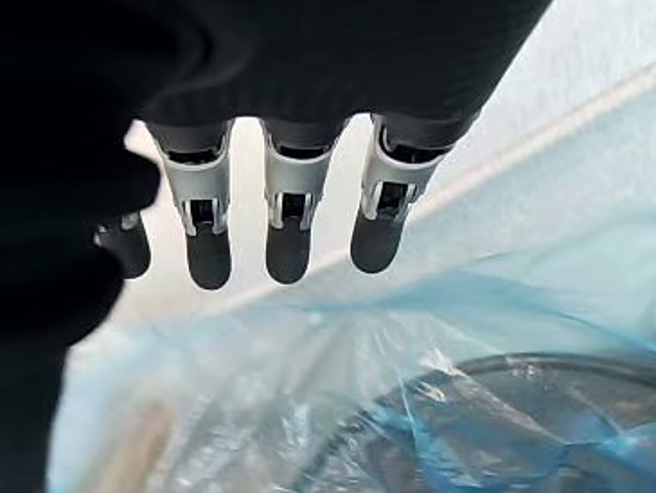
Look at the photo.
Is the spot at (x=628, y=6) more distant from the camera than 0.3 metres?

No.

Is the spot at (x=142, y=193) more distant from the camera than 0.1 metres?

No.

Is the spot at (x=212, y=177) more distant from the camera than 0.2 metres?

No.

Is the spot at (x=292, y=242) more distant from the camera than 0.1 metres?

Yes.

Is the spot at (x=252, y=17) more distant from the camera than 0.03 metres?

Yes.

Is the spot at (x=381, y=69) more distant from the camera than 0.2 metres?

No.

